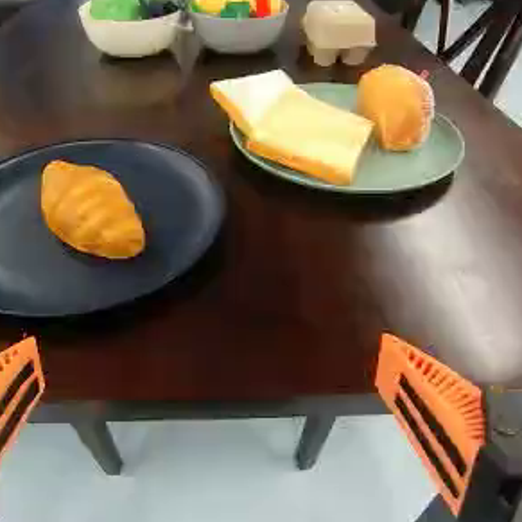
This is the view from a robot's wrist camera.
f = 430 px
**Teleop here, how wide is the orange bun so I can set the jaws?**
0.090 meters

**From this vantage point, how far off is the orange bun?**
0.454 meters

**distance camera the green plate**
0.440 meters

